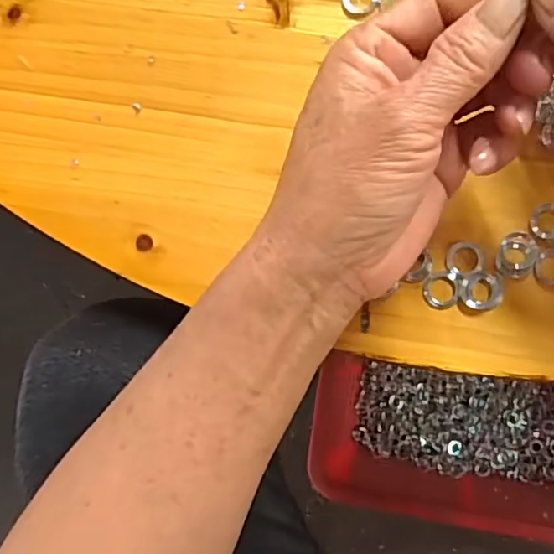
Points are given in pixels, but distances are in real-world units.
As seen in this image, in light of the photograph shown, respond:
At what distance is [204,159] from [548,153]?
0.165 meters

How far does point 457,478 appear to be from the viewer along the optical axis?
2.246 feet

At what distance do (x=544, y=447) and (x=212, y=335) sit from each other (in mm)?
606

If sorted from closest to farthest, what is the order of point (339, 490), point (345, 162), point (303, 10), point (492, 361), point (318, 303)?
point (345, 162)
point (318, 303)
point (492, 361)
point (303, 10)
point (339, 490)

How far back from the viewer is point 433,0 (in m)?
0.202

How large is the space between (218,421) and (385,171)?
0.370ft

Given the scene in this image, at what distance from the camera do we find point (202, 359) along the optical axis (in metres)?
0.222

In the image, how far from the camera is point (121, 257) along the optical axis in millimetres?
300

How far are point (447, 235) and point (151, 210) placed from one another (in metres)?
0.145

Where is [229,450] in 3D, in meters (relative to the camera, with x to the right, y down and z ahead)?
(-0.017, 0.067, 0.233)

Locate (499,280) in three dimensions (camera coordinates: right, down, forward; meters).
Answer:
(0.102, 0.002, 0.259)

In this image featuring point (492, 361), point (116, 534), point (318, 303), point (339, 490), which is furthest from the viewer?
point (339, 490)

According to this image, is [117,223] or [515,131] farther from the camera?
[117,223]

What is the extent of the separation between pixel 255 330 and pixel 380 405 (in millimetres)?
552

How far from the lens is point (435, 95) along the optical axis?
0.183 metres

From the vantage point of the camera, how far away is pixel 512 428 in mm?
681

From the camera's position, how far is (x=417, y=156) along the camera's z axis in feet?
0.610

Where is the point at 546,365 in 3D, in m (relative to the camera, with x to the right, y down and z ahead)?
(0.122, 0.040, 0.252)

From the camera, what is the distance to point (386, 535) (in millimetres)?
738

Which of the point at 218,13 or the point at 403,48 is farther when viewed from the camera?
the point at 218,13

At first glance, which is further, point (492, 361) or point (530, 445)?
point (530, 445)

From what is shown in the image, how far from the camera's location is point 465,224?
10.55 inches

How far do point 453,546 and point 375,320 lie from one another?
1.852 ft
